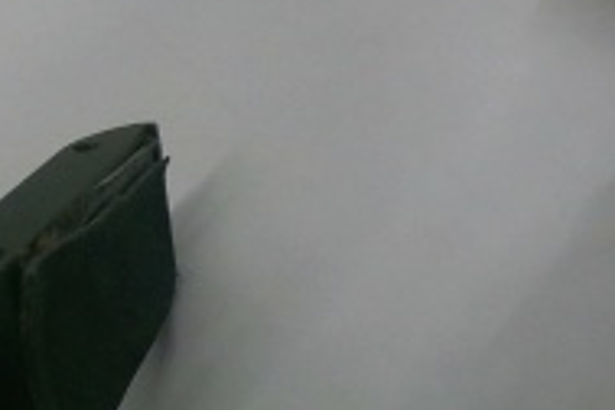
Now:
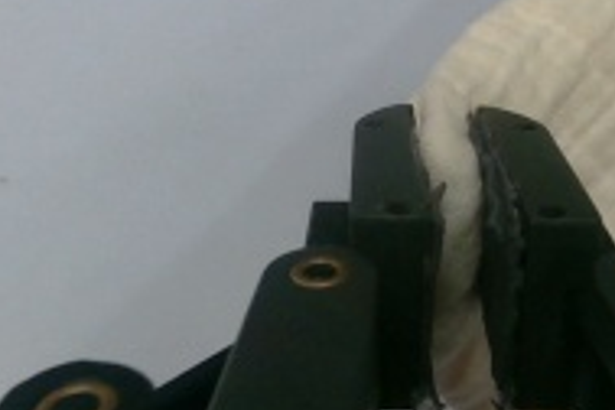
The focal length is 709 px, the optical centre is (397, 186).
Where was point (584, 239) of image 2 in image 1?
on the gripper
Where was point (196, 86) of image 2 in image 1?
out of view
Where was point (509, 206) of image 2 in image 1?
on the gripper
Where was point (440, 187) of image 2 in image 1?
moved
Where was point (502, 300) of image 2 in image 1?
on the gripper
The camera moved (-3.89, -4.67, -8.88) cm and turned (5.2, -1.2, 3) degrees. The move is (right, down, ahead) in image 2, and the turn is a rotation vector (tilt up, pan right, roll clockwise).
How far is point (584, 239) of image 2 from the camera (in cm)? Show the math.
Same point in image 1: it moves with the camera, so can't triangulate
Depth by eye: about 8.2 cm
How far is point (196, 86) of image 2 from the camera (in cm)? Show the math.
Same point in image 1: out of view, so can't triangulate
Depth by eye: about 25.6 cm
